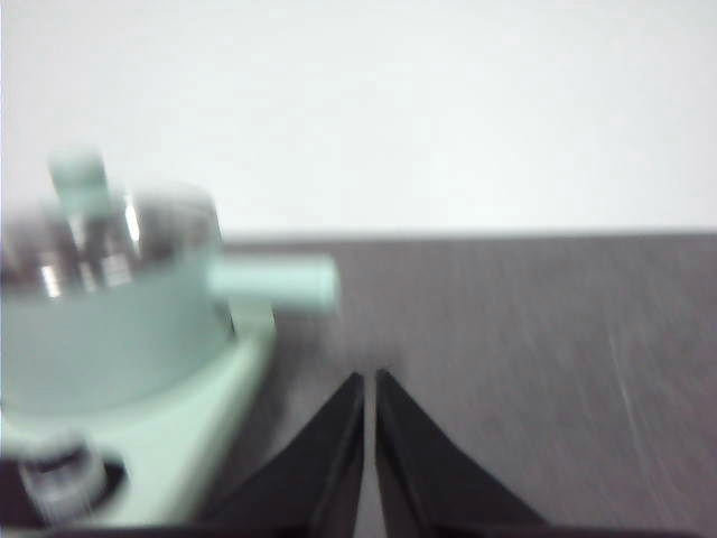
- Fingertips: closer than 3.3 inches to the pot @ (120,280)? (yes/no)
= no
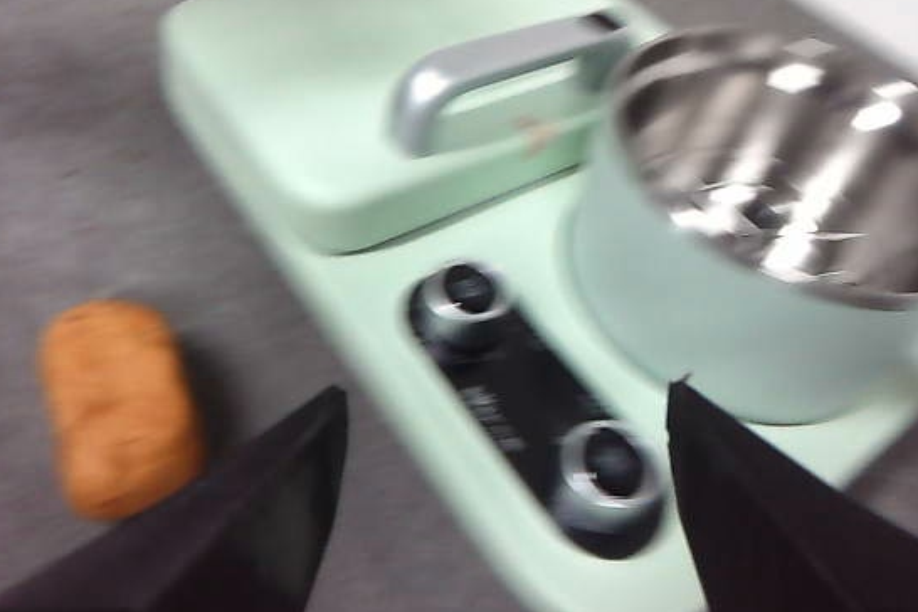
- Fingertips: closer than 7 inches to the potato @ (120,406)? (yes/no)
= no
